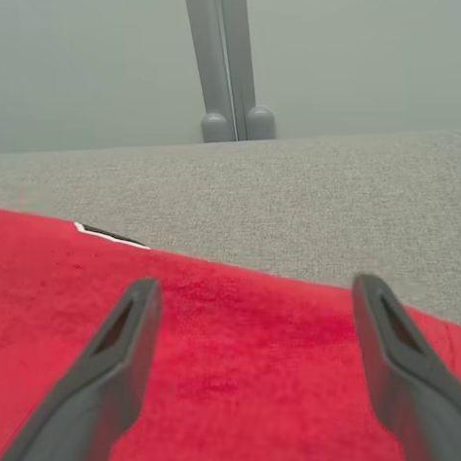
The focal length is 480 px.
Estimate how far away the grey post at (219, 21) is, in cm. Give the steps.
Physical size: about 7.0 cm
Endpoints: (189, 26), (248, 17)
Size in pixels = sqrt((248 - 189)^2 + (26 - 17)^2) = 60 px
Depth = focal length * physical size / size in pixels = 480 * 7.0 / 60 = 56.0 cm
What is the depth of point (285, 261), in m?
0.27
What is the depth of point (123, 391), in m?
0.09
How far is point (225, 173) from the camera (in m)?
0.34
